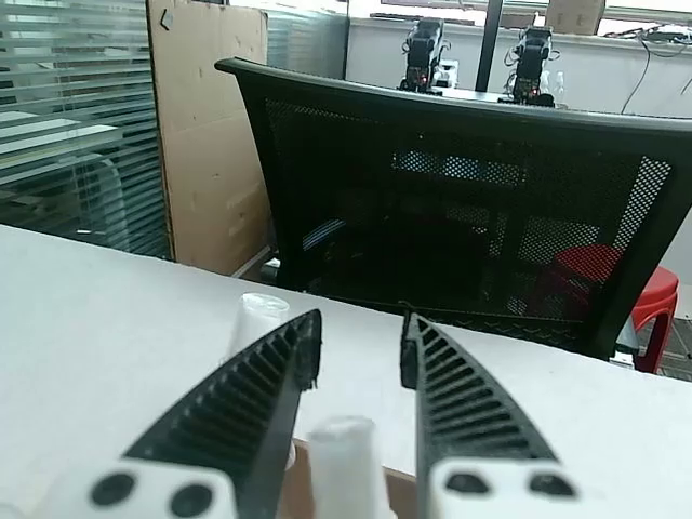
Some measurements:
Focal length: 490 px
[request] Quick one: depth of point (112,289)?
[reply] ~0.466 m
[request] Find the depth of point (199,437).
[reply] ~0.088 m
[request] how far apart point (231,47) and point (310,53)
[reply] ~0.615 m
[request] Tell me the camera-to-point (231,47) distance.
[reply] ~0.981 m
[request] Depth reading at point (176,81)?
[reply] ~0.844 m
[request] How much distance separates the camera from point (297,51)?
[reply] ~1.451 m
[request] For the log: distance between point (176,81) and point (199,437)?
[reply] ~0.875 m
